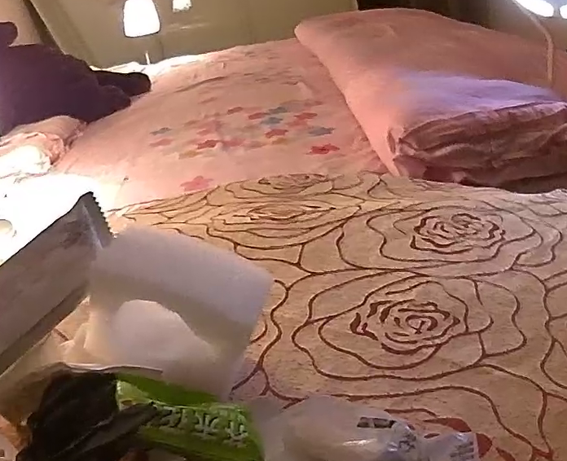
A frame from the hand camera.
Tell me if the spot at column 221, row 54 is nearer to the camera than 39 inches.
no
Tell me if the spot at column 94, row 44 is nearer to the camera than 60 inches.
no
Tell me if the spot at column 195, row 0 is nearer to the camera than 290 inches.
yes
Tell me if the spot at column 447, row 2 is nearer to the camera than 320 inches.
yes
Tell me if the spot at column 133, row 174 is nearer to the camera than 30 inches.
no
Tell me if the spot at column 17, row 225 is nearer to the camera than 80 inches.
yes
